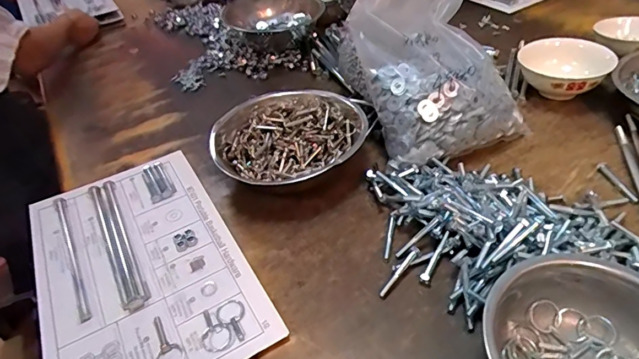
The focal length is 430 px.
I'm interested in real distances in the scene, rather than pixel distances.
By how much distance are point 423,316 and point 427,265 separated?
0.193ft

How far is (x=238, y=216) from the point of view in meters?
0.582

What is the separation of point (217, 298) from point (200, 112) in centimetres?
43.7

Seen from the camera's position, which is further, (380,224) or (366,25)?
(366,25)

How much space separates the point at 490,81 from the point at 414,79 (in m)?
0.106

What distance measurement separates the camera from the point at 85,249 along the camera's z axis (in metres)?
0.557

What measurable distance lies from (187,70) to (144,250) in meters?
0.487

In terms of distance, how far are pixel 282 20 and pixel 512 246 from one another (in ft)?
2.498

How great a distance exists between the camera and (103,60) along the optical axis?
99.3 cm

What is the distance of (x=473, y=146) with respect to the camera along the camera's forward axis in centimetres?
62.0

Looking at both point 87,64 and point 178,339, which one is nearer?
point 178,339

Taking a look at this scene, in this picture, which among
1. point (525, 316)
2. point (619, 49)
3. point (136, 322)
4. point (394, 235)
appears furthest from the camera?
point (619, 49)

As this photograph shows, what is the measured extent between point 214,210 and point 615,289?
1.503 ft

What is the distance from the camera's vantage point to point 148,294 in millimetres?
490

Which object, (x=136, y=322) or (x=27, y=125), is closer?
(x=136, y=322)

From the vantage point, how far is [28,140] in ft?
2.593

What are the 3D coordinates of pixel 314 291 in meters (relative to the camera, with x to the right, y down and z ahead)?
(-0.006, 0.125, 0.484)

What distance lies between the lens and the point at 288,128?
2.156 feet

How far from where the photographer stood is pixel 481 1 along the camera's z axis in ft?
3.535

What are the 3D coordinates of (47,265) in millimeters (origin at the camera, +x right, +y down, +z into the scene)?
(-340, 108, 540)

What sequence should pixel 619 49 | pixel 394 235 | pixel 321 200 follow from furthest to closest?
pixel 619 49 > pixel 321 200 > pixel 394 235

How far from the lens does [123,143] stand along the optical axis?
739mm

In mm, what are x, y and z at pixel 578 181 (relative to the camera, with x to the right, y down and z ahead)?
(348, 3, 582)
